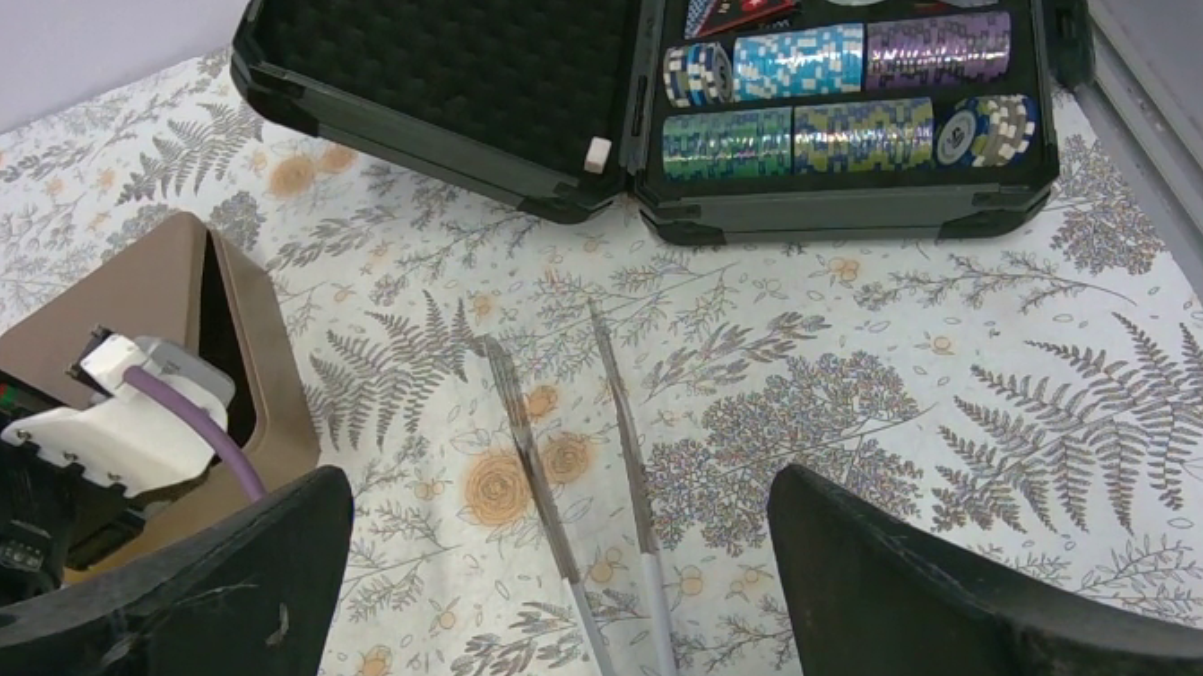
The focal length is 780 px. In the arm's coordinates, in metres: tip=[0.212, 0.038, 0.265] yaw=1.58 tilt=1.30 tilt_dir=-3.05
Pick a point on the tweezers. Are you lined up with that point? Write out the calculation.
Tweezers: at (658, 601)
Where the gripper would land if lowered vertically: (715, 632)
Error right in the picture ~ -0.027 m
Error up in the picture ~ 0.015 m
Picture right, in the arm's axes = (cos(yaw), sin(yaw)) = (cos(1.58), sin(1.58)) = (-0.009, 1.000)
Picture up, in the arm's axes = (-sin(yaw), cos(yaw)) = (-1.000, -0.009)
Move = error right * picture right + error up * picture up = -0.027 * (-0.009, 1.000) + 0.015 * (-1.000, -0.009) = (-0.015, -0.027) m
Goal = tip + move = (0.212, 0.038) + (-0.015, -0.027) = (0.197, 0.011) m
Length of the move = sqrt((-0.015)**2 + (-0.027)**2) = 0.031 m
Lined up (within 0.02 m)? 0.031 >= 0.02, so no
